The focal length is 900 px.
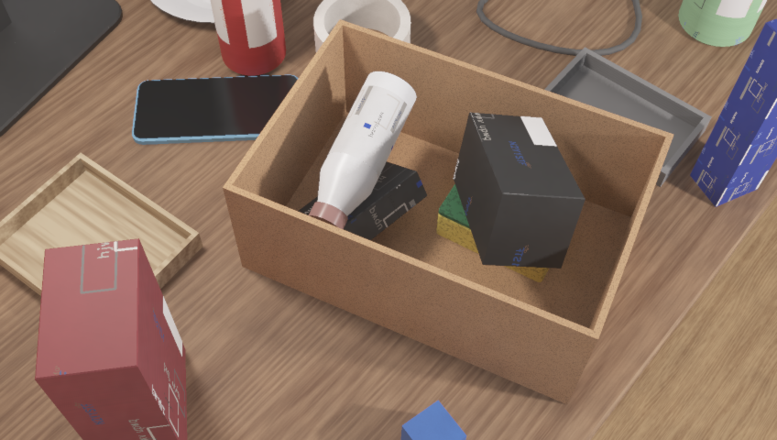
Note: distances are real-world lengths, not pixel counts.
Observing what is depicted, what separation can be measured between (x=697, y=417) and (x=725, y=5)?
2.986 ft

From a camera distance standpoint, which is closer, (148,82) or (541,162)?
(541,162)

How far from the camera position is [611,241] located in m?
0.80

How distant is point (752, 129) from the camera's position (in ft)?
2.42

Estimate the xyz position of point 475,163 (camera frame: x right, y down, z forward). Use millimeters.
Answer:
(69, -45, 714)

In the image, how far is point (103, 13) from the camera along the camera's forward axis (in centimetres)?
94.2

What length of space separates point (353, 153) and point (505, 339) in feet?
0.62

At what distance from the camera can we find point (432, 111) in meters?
0.82

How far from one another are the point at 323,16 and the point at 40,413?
451 mm

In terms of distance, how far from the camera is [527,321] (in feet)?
2.11

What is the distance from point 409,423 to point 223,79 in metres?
0.41

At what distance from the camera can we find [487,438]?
704mm

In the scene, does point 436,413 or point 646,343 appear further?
point 646,343

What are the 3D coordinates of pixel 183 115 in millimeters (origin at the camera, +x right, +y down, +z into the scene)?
(-199, -102, 870)

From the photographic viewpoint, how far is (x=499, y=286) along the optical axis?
0.78 metres

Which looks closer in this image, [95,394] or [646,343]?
[95,394]

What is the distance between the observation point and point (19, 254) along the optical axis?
788 mm
